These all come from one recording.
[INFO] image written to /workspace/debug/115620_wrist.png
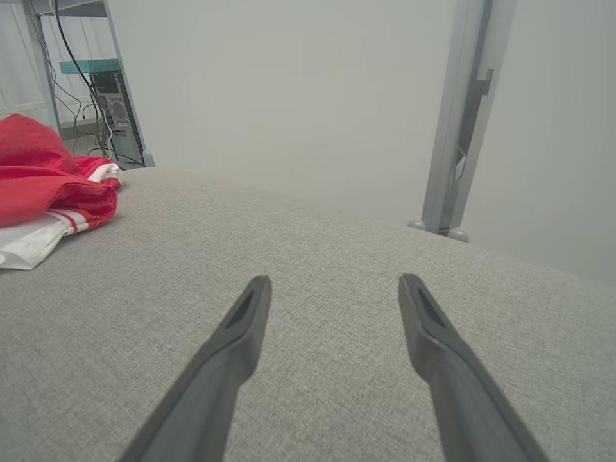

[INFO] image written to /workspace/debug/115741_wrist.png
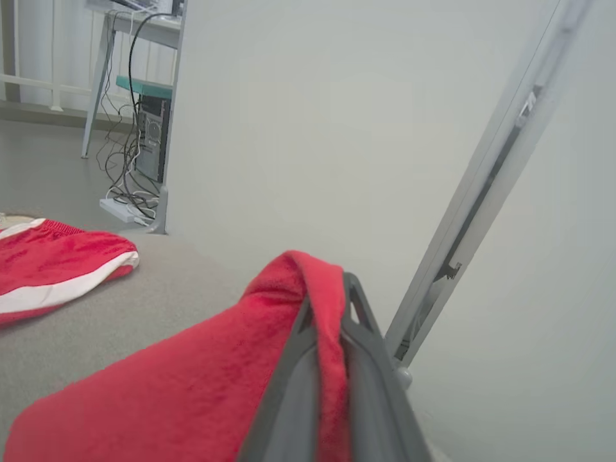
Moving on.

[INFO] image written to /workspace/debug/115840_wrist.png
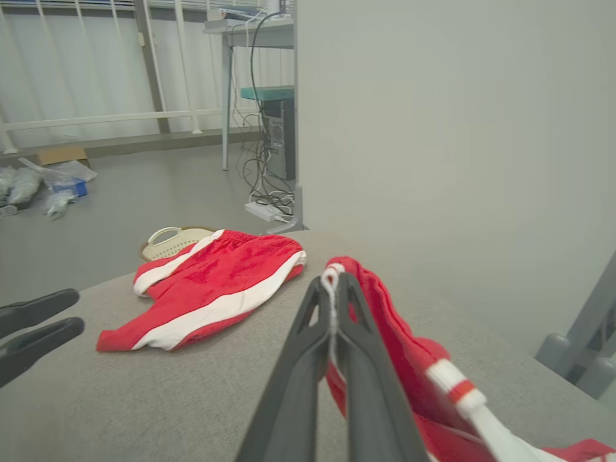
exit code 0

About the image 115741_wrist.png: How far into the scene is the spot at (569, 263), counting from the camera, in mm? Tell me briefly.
Roughly 437 millimeters.
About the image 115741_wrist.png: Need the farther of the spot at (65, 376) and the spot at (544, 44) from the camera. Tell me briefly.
The spot at (544, 44) sits farther back.
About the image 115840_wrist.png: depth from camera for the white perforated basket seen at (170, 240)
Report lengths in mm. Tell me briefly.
Around 1061 millimeters.
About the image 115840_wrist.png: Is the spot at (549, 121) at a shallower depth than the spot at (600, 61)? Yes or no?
No.
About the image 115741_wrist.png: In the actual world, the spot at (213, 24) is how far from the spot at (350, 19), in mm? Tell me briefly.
It's about 461 millimeters.
